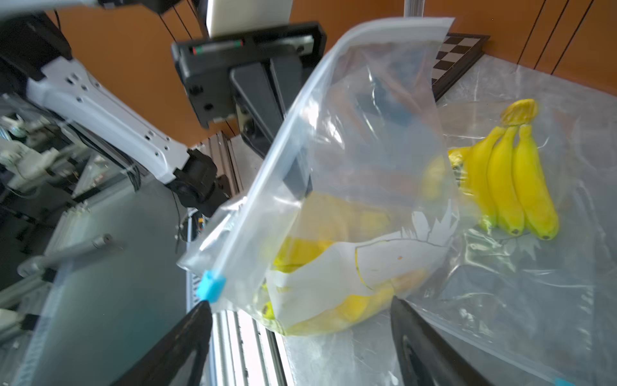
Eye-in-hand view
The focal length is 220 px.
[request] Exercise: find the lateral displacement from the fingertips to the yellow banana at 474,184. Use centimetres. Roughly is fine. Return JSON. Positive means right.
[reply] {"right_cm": 27}
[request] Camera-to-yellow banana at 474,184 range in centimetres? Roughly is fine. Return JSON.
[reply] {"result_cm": 34}
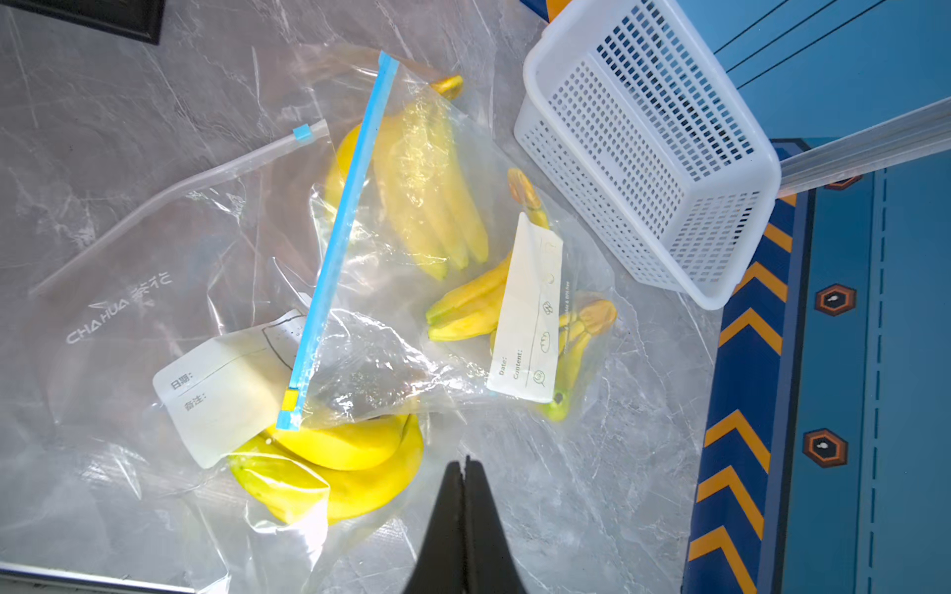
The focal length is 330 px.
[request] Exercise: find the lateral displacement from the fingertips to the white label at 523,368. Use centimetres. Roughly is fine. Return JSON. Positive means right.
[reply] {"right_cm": 4}
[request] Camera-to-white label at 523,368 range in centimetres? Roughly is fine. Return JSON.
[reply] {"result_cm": 25}
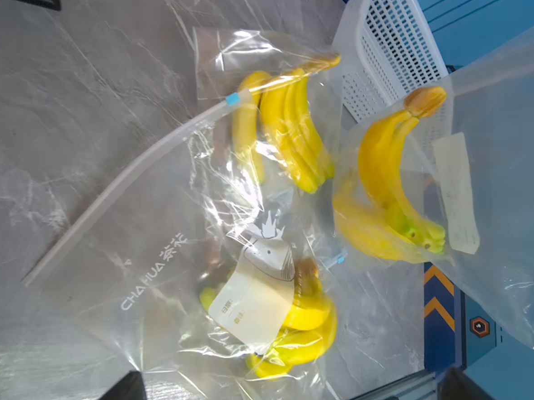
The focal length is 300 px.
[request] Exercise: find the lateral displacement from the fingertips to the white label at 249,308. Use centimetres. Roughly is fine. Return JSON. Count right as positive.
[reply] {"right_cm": -5}
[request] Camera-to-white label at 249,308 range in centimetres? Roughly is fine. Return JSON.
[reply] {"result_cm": 30}
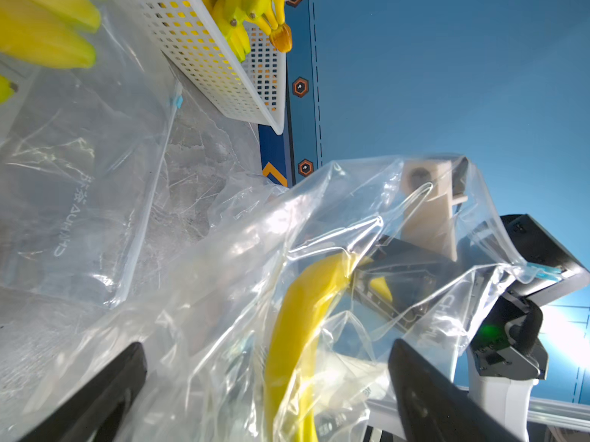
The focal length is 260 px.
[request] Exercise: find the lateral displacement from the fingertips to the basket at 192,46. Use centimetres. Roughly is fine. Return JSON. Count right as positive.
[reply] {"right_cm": -9}
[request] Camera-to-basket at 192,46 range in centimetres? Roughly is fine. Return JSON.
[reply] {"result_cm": 28}
